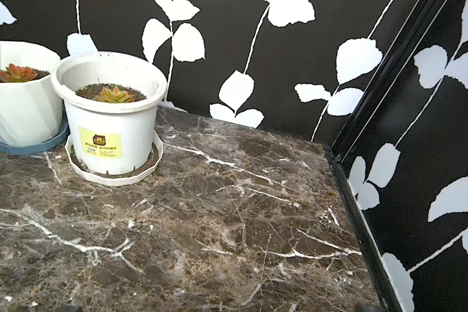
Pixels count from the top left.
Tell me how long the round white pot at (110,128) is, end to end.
Approximately 19.5 centimetres.
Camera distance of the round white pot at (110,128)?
The depth is 40.5 centimetres.
